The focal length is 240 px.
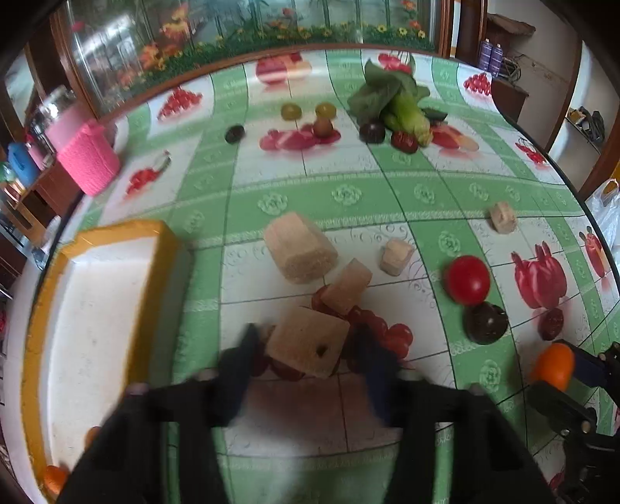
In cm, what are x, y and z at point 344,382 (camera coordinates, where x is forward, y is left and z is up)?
(11.6, -2.0, -6.1)

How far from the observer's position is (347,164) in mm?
200

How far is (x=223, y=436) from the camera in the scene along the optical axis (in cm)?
10.3

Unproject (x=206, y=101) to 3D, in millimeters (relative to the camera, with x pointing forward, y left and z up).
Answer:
(304, 168, 279)

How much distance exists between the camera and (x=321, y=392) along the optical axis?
0.114 meters

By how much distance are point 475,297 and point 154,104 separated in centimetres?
52.5

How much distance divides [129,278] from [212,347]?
10.2 cm

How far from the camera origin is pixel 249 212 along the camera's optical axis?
0.179 meters

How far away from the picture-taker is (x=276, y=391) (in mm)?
116

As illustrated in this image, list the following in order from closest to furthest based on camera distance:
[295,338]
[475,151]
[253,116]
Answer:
[295,338] < [475,151] < [253,116]

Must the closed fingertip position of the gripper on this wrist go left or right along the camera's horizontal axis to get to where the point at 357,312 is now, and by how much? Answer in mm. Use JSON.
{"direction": "right", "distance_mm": 30}

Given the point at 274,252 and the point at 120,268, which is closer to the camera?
the point at 274,252

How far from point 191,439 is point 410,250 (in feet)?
0.446

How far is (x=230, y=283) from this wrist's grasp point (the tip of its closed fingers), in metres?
0.058

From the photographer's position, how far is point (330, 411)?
0.108 meters

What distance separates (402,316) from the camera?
13.0 cm

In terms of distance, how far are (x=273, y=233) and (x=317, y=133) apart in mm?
155

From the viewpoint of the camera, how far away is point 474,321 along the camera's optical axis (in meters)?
0.108

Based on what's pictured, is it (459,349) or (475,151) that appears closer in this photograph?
(459,349)

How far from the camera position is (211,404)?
0.064 m

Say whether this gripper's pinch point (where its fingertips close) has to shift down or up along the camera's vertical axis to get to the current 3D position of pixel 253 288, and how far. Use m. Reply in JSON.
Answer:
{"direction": "up", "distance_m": 0.022}

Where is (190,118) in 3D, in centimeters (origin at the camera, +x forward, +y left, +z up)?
(30.1, 19.0, 24.3)

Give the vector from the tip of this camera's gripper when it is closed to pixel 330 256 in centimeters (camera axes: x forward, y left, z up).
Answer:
(0.2, -1.4, 4.1)

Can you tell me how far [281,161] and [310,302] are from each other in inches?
5.60

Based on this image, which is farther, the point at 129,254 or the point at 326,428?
the point at 129,254

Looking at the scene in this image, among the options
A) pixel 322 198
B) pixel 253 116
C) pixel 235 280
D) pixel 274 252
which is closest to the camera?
pixel 274 252

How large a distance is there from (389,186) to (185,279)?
173 millimetres
